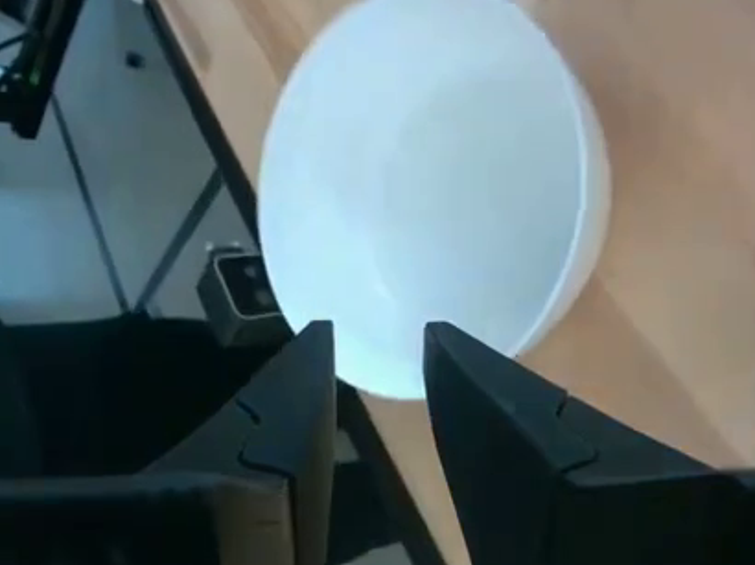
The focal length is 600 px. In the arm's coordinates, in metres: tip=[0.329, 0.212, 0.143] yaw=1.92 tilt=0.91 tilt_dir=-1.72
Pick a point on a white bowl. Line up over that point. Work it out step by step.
White bowl: pixel (435, 190)
Where the gripper would land: (687, 307)
Offset right in the image: about -0.106 m
Offset up in the image: about 0.050 m
Image right, in the arm's axes = (cos(yaw), sin(yaw)) = (cos(1.92), sin(1.92)) = (-0.342, 0.940)
Image up, in the arm's axes = (-sin(yaw), cos(yaw)) = (-0.940, -0.342)
Move = offset right * image right + offset up * image up = -0.106 * (-0.342, 0.940) + 0.050 * (-0.940, -0.342) = (-0.011, -0.117) m
Target = tip + move = (0.329, 0.212) + (-0.011, -0.117) = (0.318, 0.095) m
Length of the move = sqrt((-0.011)^2 + (-0.117)^2) = 0.118 m
Lined up before moving (within 0.02 m)? 0.118 >= 0.02, so no
